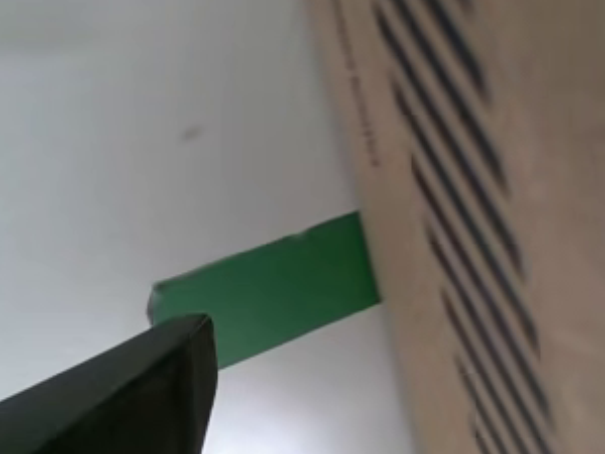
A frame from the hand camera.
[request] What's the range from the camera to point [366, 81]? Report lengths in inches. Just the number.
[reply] 7
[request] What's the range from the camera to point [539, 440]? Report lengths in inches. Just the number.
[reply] 6
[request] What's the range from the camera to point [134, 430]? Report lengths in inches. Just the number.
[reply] 3
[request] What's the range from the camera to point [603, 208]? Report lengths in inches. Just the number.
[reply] 4
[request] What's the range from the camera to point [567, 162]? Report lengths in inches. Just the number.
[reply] 4
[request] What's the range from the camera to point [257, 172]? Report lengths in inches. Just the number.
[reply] 7
